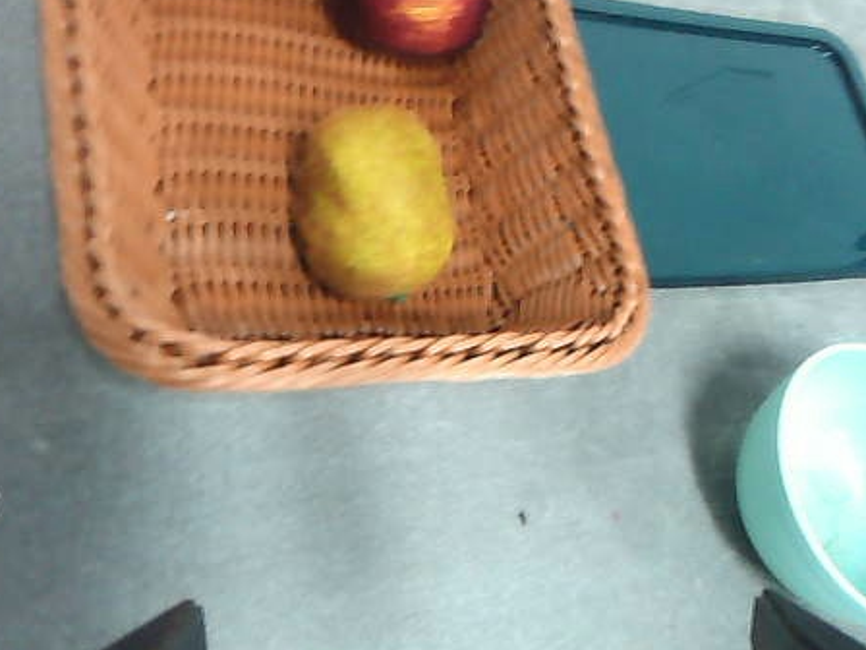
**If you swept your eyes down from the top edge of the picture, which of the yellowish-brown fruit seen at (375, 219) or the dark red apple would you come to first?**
The dark red apple

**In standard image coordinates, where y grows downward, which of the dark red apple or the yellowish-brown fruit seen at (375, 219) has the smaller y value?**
The dark red apple

